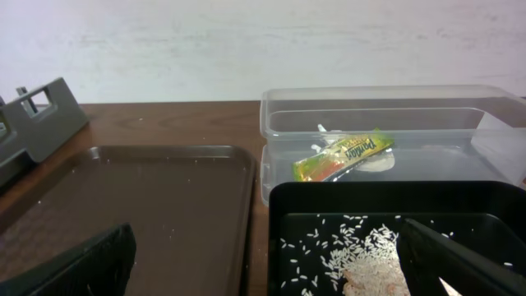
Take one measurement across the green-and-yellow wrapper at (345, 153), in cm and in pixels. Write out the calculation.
Physical span ≈ 12.4 cm
Endpoints: (294, 179), (383, 135)
Apparent span = √((383 - 294)² + (179 - 135)²) = 99 px
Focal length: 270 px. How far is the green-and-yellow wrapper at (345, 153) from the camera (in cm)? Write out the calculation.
Depth = focal length × physical span / apparent span = 270 × 12.4 / 99 = 33.8 cm
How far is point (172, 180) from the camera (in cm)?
37.9
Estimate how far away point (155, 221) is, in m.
0.315
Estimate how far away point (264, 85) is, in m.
0.597
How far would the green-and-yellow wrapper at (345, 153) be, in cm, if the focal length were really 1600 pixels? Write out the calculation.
Depth = focal length × physical span / apparent span = 1600 × 12.4 / 99 = 200.4 cm
